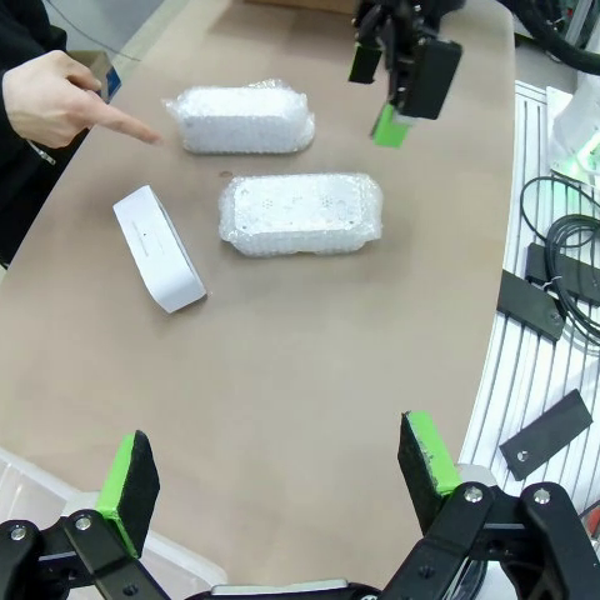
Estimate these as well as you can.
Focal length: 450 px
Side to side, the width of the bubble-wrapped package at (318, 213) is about 0.084 m.
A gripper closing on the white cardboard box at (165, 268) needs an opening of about 0.050 m.
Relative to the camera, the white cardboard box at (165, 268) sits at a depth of 0.445 m.
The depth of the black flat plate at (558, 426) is 0.512 m.
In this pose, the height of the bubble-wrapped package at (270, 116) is 0.078 m.
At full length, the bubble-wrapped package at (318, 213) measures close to 0.175 m.
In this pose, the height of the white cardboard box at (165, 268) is 0.071 m.
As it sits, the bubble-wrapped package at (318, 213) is 0.052 m tall.
